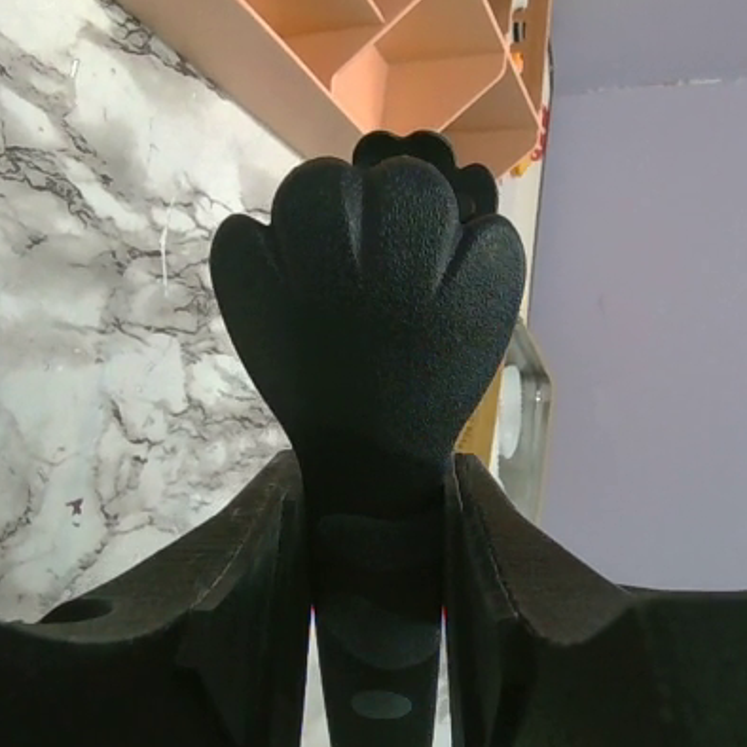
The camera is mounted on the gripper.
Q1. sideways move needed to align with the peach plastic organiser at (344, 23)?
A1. Left 2.0 centimeters

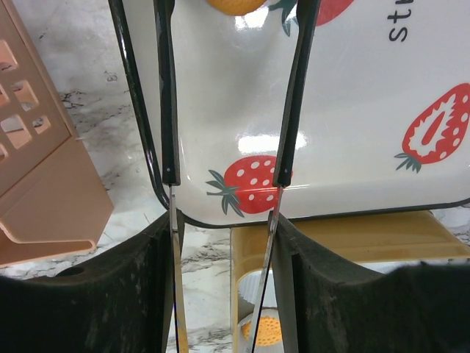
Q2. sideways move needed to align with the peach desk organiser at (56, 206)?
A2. Left 9.4 centimeters

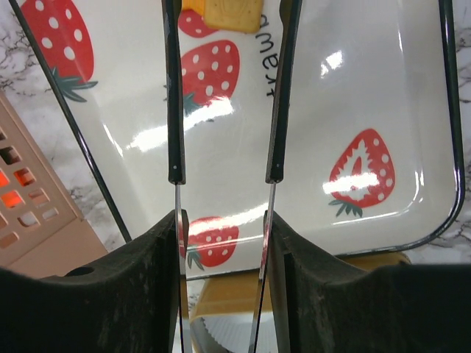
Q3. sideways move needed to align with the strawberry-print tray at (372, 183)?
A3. Right 10.6 centimeters

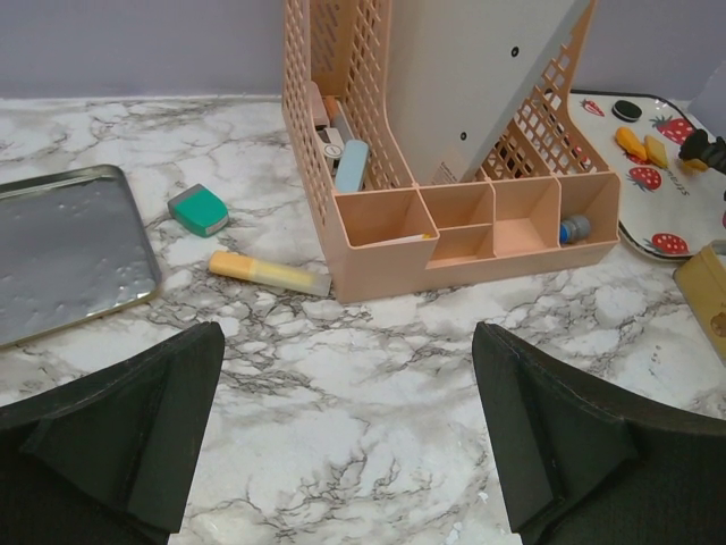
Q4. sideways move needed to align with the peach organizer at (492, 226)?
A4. Right 13.4 centimeters

